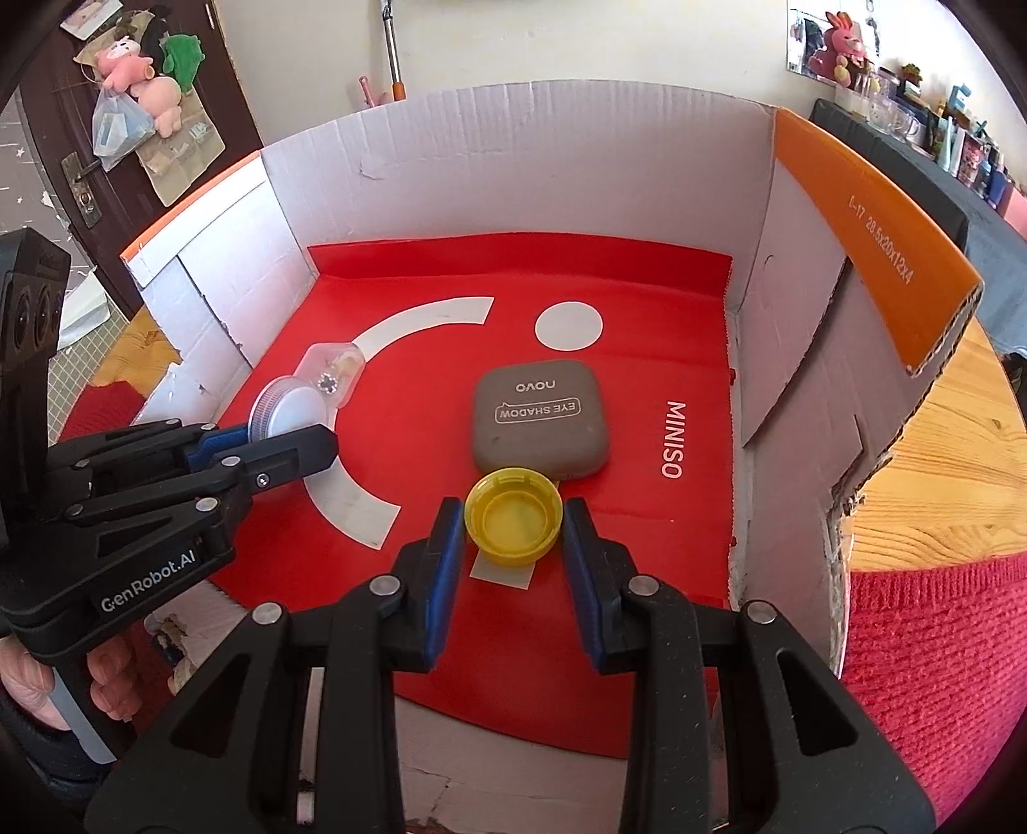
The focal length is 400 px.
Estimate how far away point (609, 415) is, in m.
0.153
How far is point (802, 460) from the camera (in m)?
0.093
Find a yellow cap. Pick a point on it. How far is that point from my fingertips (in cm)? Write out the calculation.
Where the fingertips would meet: pixel (513, 519), depth ≈ 12.9 cm
Yellow cap: pixel (515, 508), depth ≈ 12.7 cm
Forward = object depth − fingertip depth = 12.7 − 12.9 = -0.2 cm
Right of the fingertips ≈ 0.1 cm
Down from the fingertips ≈ -0.4 cm
Distance = √(forward² + right² + down²) = √((-0.2)² + 0.1² + (-0.4)²) = 0.5 cm
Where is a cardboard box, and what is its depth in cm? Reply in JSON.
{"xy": [608, 172], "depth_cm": 15.1}
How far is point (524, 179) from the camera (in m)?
0.166
